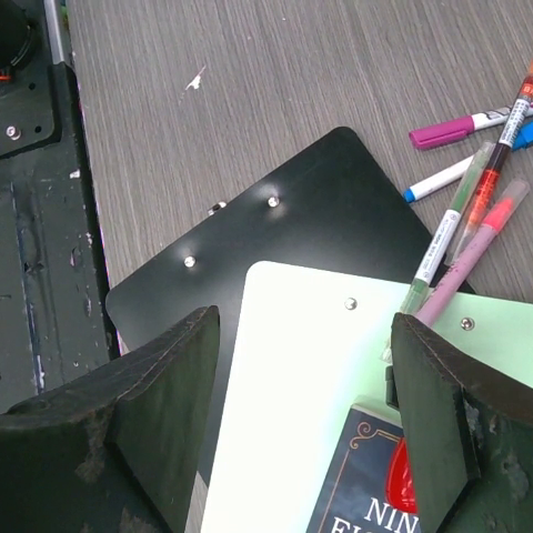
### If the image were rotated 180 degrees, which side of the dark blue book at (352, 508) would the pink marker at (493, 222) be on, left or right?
left

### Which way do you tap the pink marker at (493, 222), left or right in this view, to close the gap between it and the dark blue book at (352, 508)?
left

